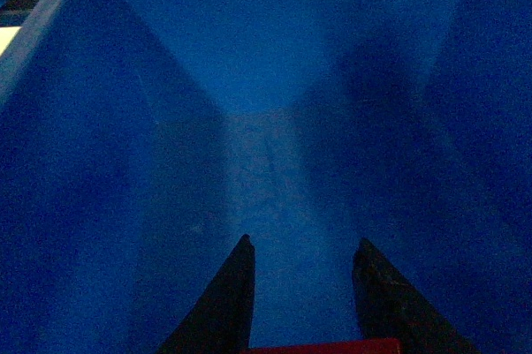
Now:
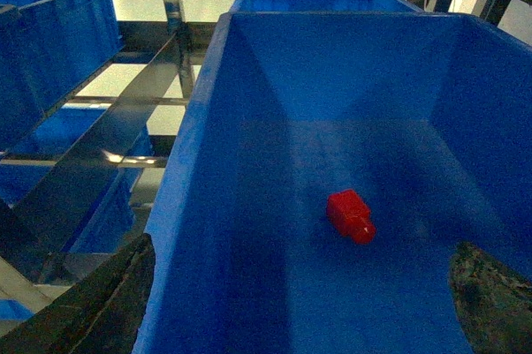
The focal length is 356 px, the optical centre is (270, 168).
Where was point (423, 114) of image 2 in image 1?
[417, 87]
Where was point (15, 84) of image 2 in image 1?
out of view
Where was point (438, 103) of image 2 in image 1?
[440, 71]
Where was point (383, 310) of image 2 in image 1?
out of view
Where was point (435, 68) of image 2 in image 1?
[435, 19]
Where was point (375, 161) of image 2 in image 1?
[350, 179]
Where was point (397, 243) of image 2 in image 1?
hidden
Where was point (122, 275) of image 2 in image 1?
on the gripper
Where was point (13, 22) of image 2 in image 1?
out of view
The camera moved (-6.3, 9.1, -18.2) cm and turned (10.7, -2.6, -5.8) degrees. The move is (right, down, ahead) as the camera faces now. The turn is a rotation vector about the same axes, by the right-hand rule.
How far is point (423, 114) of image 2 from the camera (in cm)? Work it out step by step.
In image 1: (417, 87)
Lens distortion: small
Without the rotation = (417, 87) rotated by (-10.7, 2.6, 5.8) degrees = (437, 170)
Disparity in y = 170 - 114 = 56 px
Pixels from centre = 170 - 168 = 2 px
Depth = (focal length · move down - pixels from centre · move ahead) / disparity = (356 · 9.1 - 2 · (-18.2)) / 56 = (3239.6 - (-36.4)) / 56 = 3276 / 56 = 58.5 cm
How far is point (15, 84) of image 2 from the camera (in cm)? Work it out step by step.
In image 1: out of view, so can't triangulate
Estimated depth ≈ 53.4 cm
